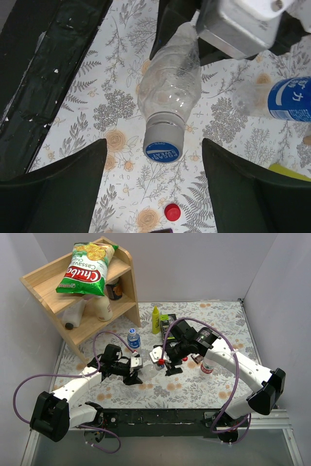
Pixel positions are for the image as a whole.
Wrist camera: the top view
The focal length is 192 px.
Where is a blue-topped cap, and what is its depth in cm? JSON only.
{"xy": [162, 146], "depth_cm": 13.4}
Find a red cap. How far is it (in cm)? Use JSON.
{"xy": [172, 212], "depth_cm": 37.3}
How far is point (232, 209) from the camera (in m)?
0.09
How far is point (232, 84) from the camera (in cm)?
38.5
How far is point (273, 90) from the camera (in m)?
0.29
